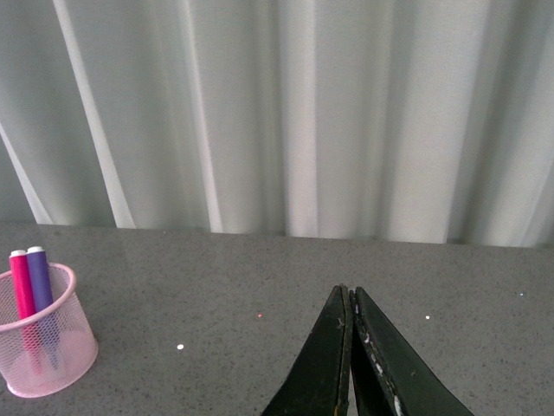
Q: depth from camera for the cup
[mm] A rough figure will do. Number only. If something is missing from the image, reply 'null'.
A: 367
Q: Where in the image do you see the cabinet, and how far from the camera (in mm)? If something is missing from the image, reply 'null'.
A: null
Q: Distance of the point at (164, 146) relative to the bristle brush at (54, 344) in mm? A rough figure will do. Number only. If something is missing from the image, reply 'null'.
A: null
